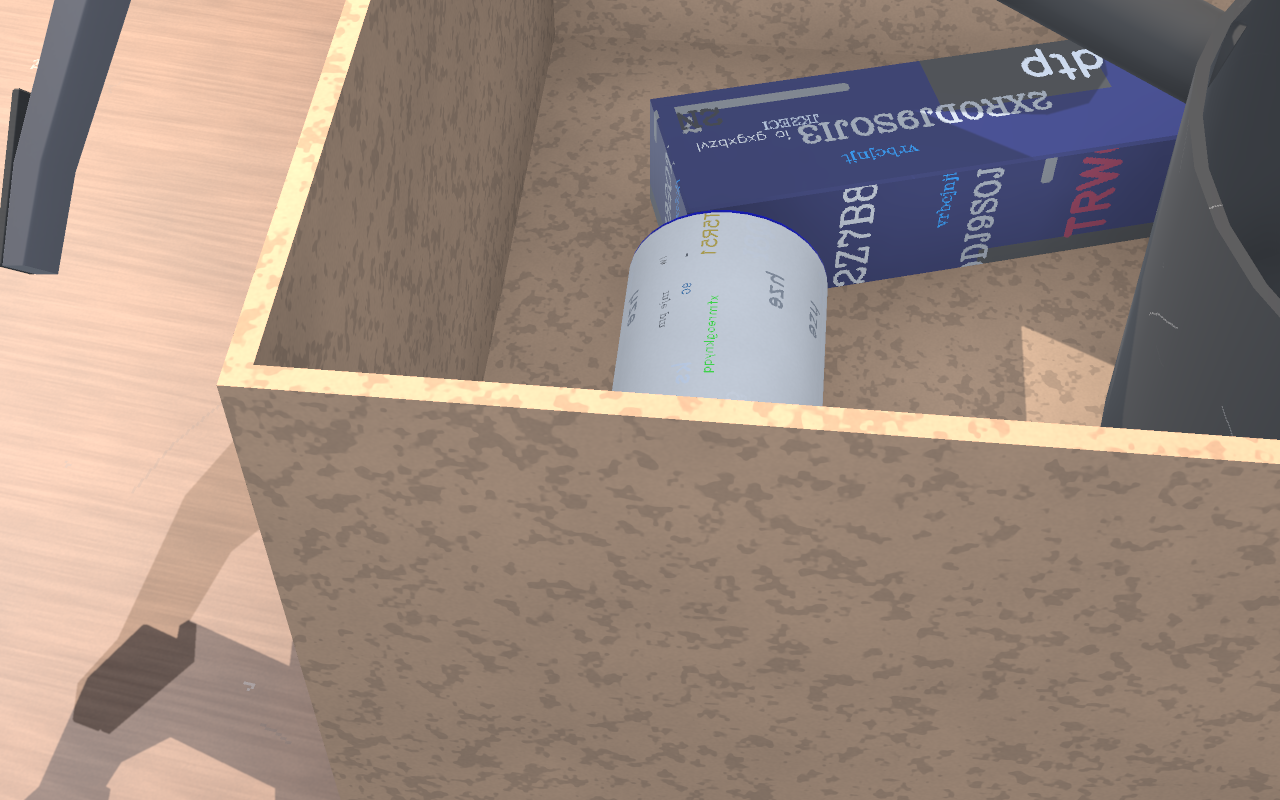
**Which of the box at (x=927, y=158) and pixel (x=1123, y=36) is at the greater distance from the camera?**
the box at (x=927, y=158)

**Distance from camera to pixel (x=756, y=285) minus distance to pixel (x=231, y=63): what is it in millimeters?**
-141 mm

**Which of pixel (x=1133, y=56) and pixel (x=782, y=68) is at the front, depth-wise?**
pixel (x=1133, y=56)

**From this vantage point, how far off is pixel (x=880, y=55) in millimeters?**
564 mm

